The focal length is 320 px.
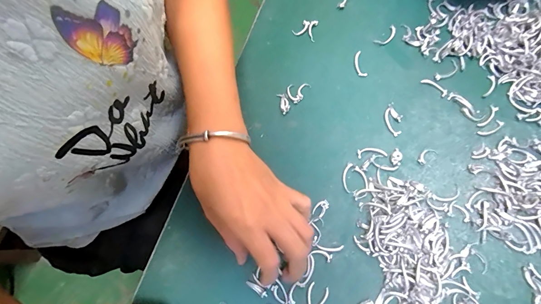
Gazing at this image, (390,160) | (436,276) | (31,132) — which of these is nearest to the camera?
(31,132)

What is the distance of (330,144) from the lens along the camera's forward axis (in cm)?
32.7

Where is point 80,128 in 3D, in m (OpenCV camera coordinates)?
(-0.127, -0.016, 0.211)

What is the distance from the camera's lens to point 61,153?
0.208m

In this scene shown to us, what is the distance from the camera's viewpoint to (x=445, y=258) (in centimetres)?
29.1

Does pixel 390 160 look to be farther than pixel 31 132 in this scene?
Yes

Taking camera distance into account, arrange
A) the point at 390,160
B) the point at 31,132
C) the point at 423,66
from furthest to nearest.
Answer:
the point at 423,66 → the point at 390,160 → the point at 31,132

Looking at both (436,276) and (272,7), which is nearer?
(436,276)

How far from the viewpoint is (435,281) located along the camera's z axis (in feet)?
0.929

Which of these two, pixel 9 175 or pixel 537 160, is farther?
pixel 537 160

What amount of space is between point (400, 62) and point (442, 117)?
0.077 meters

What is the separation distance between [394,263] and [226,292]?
0.513ft

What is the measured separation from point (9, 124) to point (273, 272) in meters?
0.197

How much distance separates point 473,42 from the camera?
35.7 cm

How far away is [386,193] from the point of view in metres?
0.306

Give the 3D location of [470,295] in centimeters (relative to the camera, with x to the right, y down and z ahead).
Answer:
(18.1, 13.0, 28.6)

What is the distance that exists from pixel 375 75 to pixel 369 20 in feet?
0.239

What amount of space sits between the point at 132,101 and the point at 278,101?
5.87 inches

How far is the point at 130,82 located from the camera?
0.234 metres

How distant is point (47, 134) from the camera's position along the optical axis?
0.193 metres

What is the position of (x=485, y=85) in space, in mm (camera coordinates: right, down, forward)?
(238, -73, 348)

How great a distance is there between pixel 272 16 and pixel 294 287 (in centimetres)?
29.8

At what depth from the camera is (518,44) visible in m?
0.346
